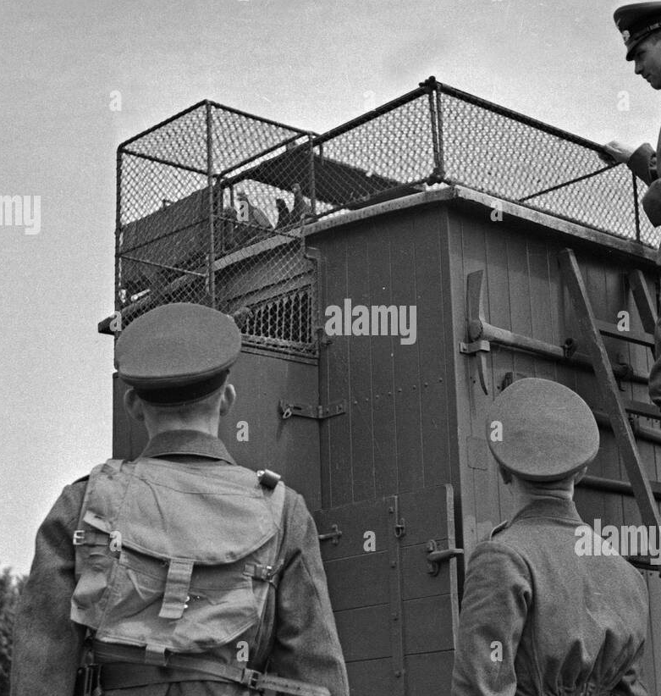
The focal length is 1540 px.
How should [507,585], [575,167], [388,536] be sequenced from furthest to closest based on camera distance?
[575,167]
[388,536]
[507,585]

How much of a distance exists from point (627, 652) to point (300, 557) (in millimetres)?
1342

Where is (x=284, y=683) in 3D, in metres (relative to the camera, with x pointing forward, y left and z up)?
(3.54, 0.10, -0.77)

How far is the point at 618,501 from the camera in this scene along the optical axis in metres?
7.22

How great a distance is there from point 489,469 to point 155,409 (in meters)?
3.16

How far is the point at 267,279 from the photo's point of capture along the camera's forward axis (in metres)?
7.44

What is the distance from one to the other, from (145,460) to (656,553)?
3549 mm

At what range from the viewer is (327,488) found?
277 inches

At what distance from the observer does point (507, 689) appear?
4.29 metres

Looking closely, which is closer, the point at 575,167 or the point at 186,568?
the point at 186,568

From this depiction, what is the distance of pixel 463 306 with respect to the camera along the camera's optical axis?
22.3 feet

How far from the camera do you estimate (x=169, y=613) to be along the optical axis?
11.3ft

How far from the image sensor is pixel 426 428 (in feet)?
21.9

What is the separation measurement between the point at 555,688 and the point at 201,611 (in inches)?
53.4

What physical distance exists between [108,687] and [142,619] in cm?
19

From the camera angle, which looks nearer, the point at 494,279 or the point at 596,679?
the point at 596,679

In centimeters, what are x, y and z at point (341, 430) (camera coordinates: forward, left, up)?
(705, -5, -38)

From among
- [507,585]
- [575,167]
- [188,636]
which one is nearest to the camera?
[188,636]

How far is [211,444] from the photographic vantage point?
373 centimetres

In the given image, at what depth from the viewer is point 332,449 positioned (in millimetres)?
7065

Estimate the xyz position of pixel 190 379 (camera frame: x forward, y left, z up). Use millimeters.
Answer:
(3685, 332, -76)

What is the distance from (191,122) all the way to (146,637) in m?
4.40

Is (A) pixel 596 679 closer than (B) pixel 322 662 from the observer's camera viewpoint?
No
